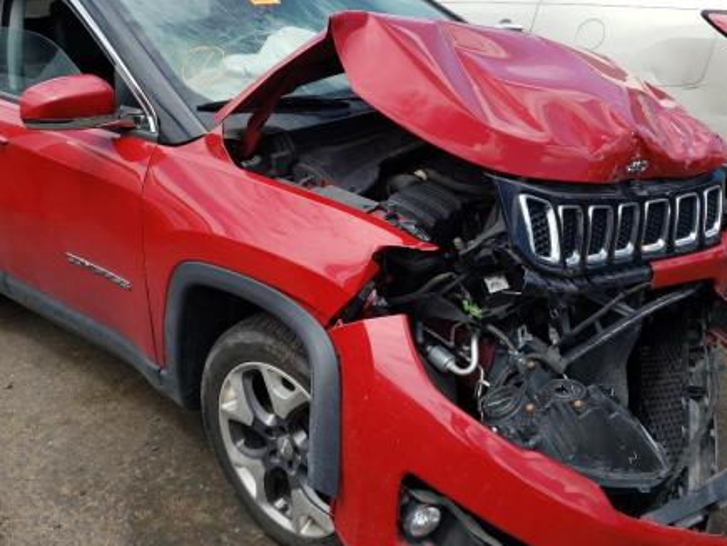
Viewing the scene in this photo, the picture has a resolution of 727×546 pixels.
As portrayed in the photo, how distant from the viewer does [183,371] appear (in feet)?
9.36

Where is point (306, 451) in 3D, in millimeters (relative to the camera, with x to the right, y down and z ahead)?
(-160, 503, 2552)

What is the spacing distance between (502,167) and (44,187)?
1.74m

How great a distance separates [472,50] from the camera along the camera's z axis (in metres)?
2.51

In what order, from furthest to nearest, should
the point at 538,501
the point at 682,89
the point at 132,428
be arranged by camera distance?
1. the point at 682,89
2. the point at 132,428
3. the point at 538,501

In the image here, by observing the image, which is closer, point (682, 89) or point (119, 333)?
point (119, 333)

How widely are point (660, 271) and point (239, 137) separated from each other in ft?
4.06

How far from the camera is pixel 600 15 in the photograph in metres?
5.10

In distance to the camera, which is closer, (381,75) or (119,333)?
(381,75)

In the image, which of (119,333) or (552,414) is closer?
(552,414)

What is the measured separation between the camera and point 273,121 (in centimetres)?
281

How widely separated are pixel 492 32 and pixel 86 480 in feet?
6.67

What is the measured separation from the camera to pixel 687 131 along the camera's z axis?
8.50ft

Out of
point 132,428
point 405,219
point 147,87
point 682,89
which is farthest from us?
point 682,89

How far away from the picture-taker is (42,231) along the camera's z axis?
3.24m

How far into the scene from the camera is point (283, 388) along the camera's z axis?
8.26 feet

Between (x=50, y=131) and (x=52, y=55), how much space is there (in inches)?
21.9

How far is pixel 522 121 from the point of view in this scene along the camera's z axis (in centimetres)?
228

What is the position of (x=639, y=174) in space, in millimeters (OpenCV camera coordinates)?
(711, -255, 2325)

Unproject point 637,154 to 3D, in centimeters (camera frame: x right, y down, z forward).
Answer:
(70, -31, 232)

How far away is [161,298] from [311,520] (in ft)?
2.67

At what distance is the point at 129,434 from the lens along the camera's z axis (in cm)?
339

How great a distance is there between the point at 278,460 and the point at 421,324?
0.67m
